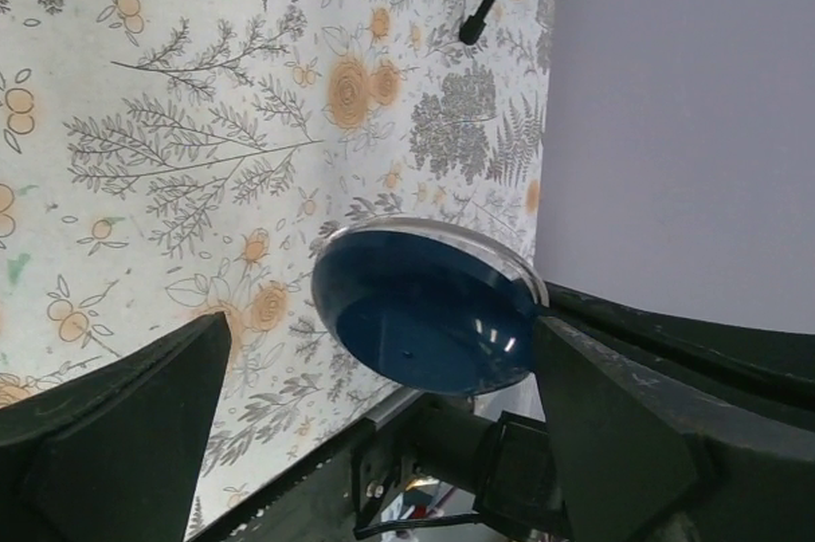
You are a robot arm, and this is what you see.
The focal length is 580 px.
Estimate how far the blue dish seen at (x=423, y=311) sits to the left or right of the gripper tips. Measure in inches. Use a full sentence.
The TCP must translate sideways to align with the blue dish seen at (x=423, y=311), by 0.5 inches to the right.
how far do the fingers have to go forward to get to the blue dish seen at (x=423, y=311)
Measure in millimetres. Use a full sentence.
Moving straight along its axis, the tool tip reaches the level of the blue dish seen at (x=423, y=311) after 7 millimetres.
